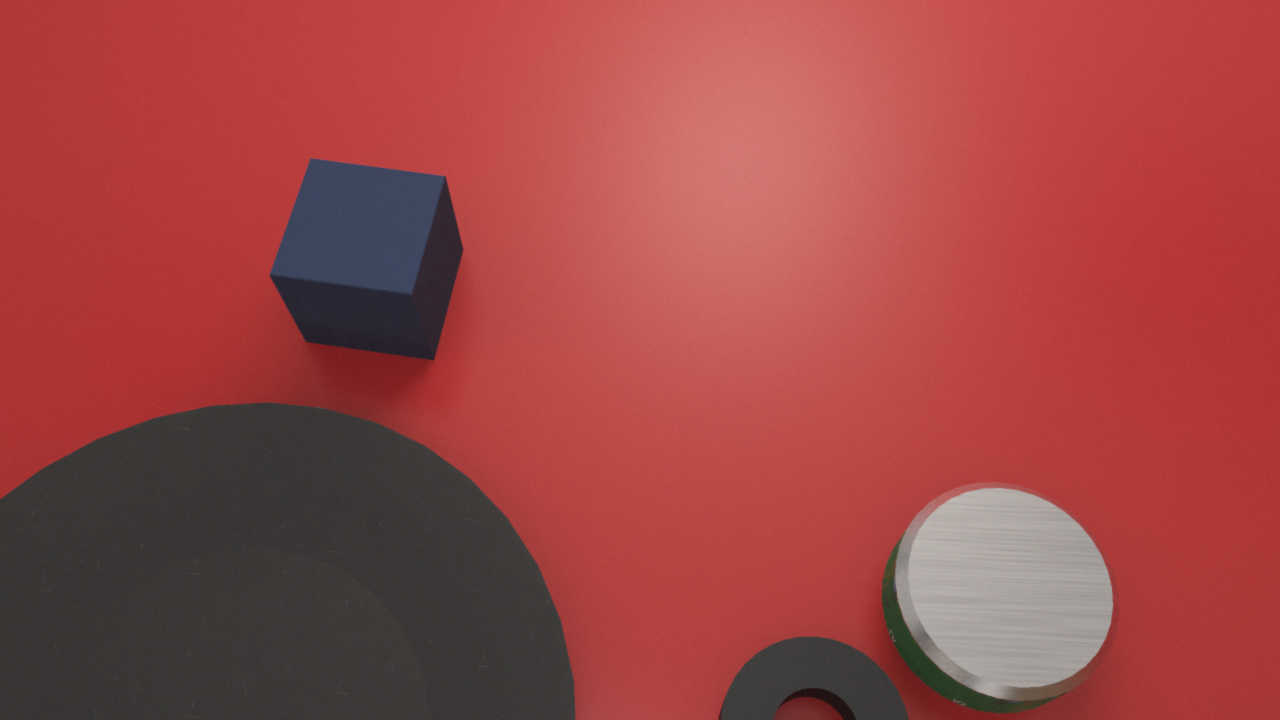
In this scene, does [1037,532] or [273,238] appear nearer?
[1037,532]

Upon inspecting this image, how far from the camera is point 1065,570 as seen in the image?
0.432 metres

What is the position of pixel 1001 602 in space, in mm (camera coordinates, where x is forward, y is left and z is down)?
(426, -136, 91)

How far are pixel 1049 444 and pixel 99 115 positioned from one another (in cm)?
48.3

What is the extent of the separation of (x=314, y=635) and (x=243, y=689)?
0.032 metres

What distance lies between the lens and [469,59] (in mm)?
588

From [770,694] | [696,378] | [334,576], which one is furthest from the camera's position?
[696,378]

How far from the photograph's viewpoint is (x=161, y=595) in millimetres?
456

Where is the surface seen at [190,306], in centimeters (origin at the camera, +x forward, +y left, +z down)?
(52.0, 20.6, -2.5)

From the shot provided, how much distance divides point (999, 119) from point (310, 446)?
0.370 m

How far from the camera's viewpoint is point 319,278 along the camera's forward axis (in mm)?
459

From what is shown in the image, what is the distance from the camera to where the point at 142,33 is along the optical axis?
1.948 ft

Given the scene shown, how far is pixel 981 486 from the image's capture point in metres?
0.448

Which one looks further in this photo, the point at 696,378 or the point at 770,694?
the point at 696,378

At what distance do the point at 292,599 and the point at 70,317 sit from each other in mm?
178

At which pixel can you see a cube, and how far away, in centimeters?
[370,258], 46.3 centimeters

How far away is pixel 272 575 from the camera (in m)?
0.460

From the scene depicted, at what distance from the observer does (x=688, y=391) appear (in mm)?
503
